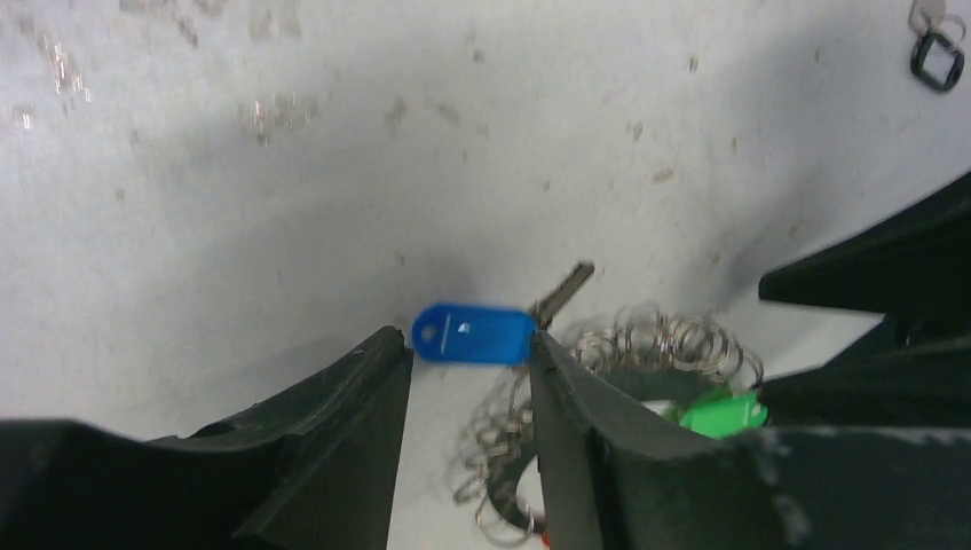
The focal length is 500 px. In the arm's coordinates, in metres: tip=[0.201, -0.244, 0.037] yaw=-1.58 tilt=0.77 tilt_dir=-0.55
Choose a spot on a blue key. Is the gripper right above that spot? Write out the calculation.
Blue key: pixel (476, 335)
Spot straight below the gripper: (435, 313)
Offset right in the picture ~ 0.014 m
Offset up in the picture ~ -0.009 m
Picture right, in the arm's axes = (cos(yaw), sin(yaw)) = (cos(-1.58), sin(-1.58)) = (-0.009, -1.000)
Picture up, in the arm's axes = (-sin(yaw), cos(yaw)) = (1.000, -0.009)
Move = offset right * picture right + offset up * picture up = 0.014 * (-0.009, -1.000) + (-0.009) * (1.000, -0.009) = (-0.009, -0.014) m
Target = tip + move = (0.201, -0.244) + (-0.009, -0.014) = (0.192, -0.258) m
Length of the move = sqrt((-0.009)**2 + (-0.014)**2) = 0.017 m
Lined up (within 0.02 m)? 0.017 < 0.02, so yes
